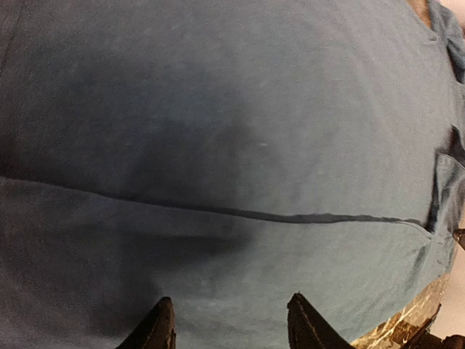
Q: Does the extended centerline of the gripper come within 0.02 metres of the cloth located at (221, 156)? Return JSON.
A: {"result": false}
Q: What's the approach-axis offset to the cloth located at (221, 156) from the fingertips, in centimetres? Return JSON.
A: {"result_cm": 4.0}
